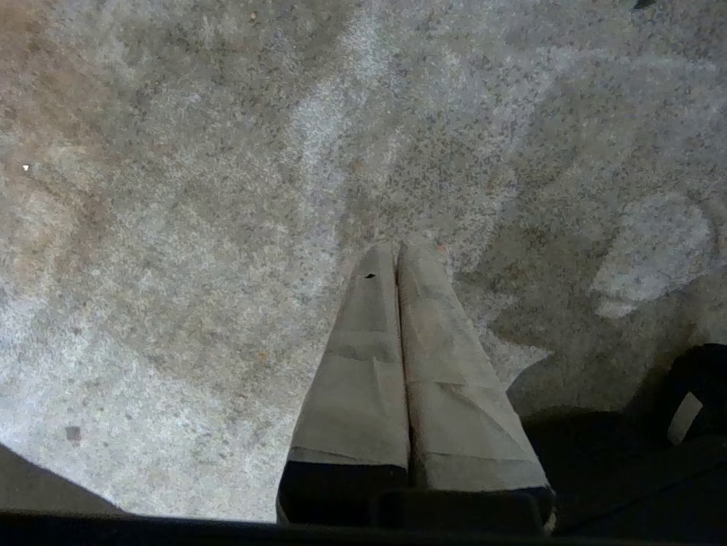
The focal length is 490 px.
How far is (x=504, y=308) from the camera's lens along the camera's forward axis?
0.46 m

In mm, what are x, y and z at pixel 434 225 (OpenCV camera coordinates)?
(61, -41, 433)

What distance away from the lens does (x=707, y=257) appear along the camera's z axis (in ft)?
1.44

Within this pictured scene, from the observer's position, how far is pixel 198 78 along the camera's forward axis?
39.0cm

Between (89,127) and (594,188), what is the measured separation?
428 mm

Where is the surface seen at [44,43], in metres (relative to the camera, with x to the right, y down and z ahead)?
(-0.255, -0.183, 0.383)

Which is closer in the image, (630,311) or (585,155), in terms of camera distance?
(585,155)

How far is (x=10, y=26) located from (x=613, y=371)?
1.996 feet

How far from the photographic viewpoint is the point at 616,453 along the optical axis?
42.5 cm

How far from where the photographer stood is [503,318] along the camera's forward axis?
46.6 cm

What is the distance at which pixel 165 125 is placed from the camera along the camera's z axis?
1.327ft

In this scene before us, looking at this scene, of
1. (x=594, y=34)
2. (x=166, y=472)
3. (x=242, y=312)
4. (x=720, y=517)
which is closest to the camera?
(x=720, y=517)

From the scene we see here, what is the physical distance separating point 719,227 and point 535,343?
0.597 feet

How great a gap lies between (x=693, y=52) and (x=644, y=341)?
0.25 metres

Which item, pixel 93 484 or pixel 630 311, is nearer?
pixel 630 311

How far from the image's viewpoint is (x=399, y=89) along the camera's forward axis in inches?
15.42

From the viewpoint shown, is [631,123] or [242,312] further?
[242,312]

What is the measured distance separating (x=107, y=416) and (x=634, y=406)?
0.56m

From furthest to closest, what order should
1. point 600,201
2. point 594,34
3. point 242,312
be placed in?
1. point 242,312
2. point 600,201
3. point 594,34

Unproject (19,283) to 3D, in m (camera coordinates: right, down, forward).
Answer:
(-0.336, 0.010, 0.464)

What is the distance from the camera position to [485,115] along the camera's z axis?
39.8 centimetres

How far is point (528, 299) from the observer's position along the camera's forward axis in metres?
0.46

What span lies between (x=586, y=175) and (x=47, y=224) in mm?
478
